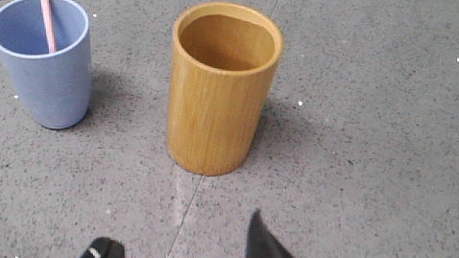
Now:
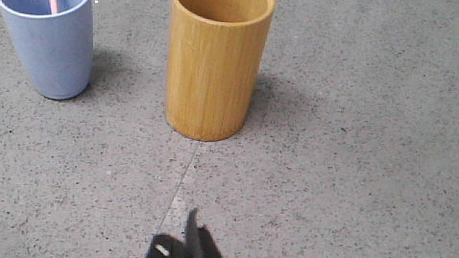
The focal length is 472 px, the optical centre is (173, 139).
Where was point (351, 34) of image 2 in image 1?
[360, 51]
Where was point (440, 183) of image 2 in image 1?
[448, 223]
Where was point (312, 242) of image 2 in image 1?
out of view
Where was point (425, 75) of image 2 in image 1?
[436, 99]
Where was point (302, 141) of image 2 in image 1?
[308, 175]
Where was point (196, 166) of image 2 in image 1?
[198, 204]
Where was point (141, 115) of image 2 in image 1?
[142, 146]
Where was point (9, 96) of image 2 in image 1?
[5, 125]
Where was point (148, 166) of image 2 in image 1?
[148, 204]
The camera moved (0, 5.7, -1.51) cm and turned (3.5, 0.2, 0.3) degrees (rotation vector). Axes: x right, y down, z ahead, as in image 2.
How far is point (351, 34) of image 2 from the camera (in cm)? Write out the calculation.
In image 1: (360, 51)
Lens distortion: small
Corrected for the turn = (360, 51) rotated by (-3.5, -0.2, -0.3) degrees = (356, 80)
Parallax in y = 80 - 34 = 46 px
Pixels from centre = 80 - 139 = -59 px
Depth = (focal length · move down - pixels from centre · move ahead) / parallax = (472 · 5.7 - (-59) · (-1.51)) / 46 = (2690.4 - 89.09) / 46 = 2601.31 / 46 = 56.6 cm
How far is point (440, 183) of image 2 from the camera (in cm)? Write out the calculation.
In image 1: (448, 223)
Lens distortion: small
Corrected for the turn = (448, 223) rotated by (-3.5, -0.2, -0.3) degrees = (450, 251)
Parallax in y = 251 - 183 = 68 px
Pixels from centre = 251 - 139 = 112 px
Depth = (focal length · move down - pixels from centre · move ahead) / parallax = (472 · 5.7 - 112 · (-1.51)) / 68 = (2690.4 - (-169.12)) / 68 = 2859.52 / 68 = 42.1 cm
